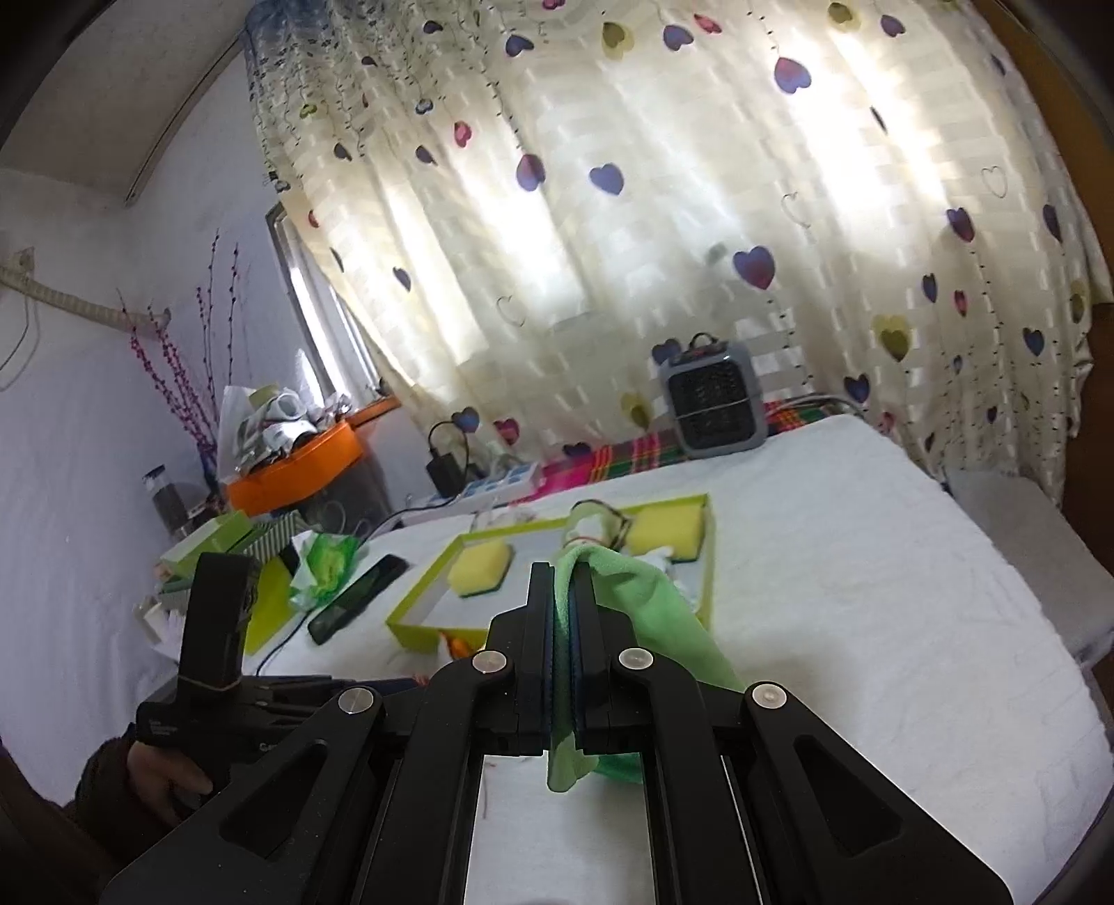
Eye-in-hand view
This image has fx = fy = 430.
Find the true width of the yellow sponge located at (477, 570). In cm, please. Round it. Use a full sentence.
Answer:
From the image, the width of the yellow sponge located at (477, 570) is estimated at 7 cm.
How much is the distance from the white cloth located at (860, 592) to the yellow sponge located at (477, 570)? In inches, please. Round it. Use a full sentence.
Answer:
The 3D distance between the white cloth located at (860, 592) and the yellow sponge located at (477, 570) comes to 13 in.
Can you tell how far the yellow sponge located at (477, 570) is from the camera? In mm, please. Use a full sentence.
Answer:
In camera coordinates, the yellow sponge located at (477, 570) has a depth of 395 mm.
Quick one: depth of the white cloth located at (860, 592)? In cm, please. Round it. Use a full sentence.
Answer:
From where the picture was taken, the white cloth located at (860, 592) is about 22 cm away.
